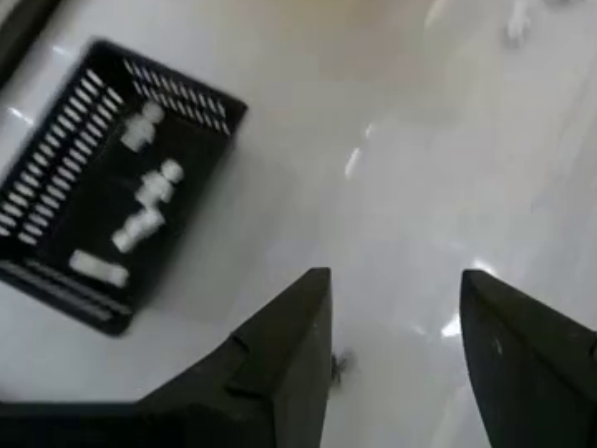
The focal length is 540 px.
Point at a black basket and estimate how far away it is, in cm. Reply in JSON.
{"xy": [105, 185], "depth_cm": 36.3}
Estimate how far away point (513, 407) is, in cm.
8.0
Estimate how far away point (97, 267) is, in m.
0.339
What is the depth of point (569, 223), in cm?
36.5
